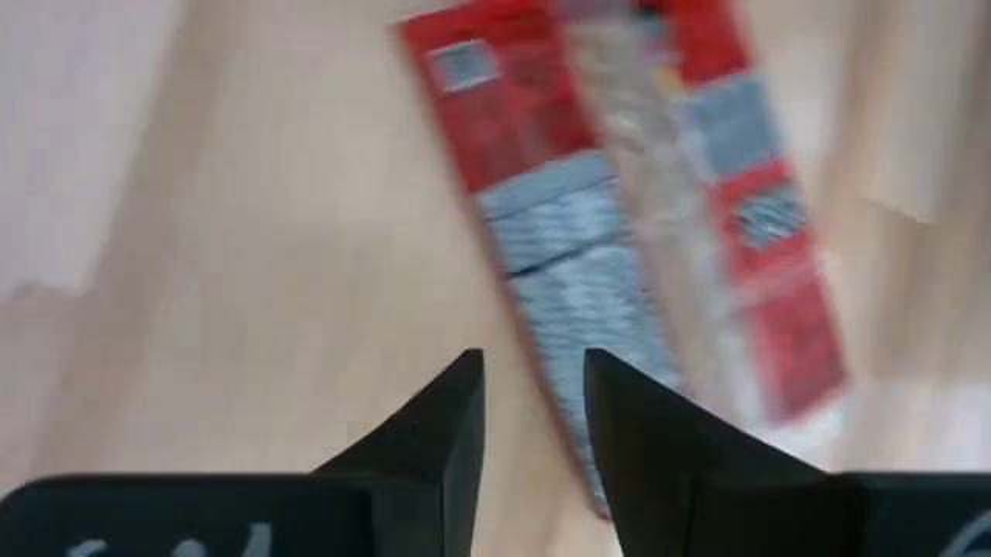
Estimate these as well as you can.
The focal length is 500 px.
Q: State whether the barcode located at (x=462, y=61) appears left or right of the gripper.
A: Left
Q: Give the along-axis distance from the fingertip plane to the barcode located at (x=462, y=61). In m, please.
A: 0.058 m
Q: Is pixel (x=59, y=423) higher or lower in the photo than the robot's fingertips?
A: Lower
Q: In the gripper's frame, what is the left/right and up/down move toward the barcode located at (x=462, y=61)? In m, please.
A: Left by 0.019 m, up by 0.065 m
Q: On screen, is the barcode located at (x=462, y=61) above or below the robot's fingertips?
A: Above
